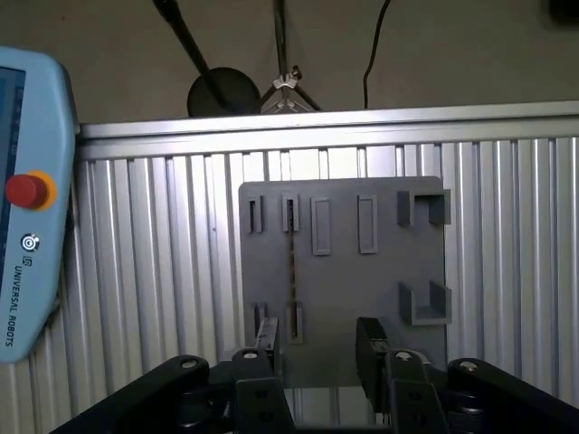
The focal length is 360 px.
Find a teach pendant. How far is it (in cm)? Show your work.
Position in the image: (36, 136)
Endpoints: (39, 53), (39, 333)
Apparent size = 333 - 53 = 280 px
Real size ≈ 26.1 cm
Distance from the camera = focal length · real size / apparent size = 360 · 26.1 / 280 = 33.6 cm
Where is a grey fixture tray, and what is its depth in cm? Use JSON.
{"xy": [344, 272], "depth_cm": 36.5}
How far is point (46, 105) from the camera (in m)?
0.320
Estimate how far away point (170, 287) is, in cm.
37.1
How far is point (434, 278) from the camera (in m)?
0.366
